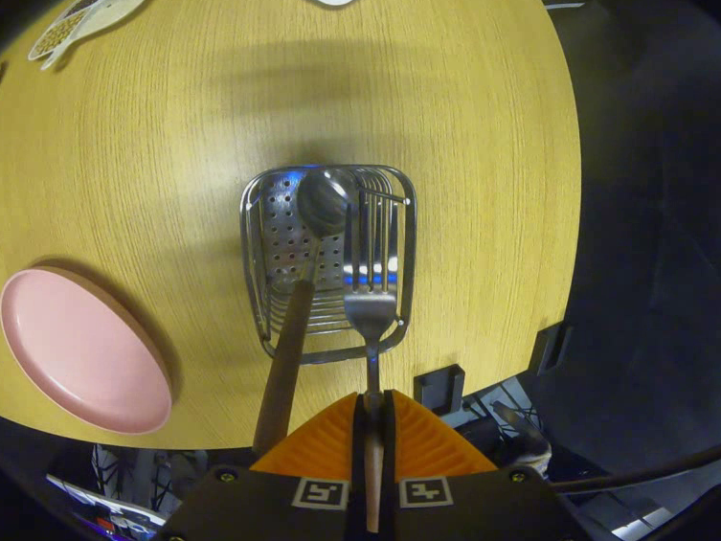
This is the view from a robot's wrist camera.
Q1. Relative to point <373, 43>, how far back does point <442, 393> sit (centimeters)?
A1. I'd say 14 cm.

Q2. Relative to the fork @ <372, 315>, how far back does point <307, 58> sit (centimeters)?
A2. I'd say 3 cm.

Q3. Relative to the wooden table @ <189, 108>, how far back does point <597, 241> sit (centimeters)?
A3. I'd say 44 cm.

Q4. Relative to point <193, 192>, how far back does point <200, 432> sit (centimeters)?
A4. I'd say 8 cm.

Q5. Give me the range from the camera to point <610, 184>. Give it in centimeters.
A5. Somewhere near 51 cm.

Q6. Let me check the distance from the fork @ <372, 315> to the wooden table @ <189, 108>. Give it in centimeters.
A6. About 21 cm apart.

